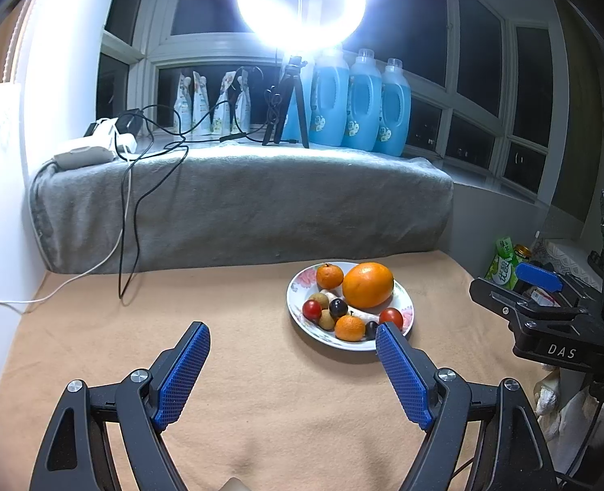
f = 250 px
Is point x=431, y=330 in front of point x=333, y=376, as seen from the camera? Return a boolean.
false
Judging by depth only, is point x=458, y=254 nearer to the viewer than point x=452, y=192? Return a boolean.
false
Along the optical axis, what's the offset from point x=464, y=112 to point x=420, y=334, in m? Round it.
about -0.88 m
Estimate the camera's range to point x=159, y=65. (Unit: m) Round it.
about 0.72 m
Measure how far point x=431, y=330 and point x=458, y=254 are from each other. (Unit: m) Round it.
about 0.38 m
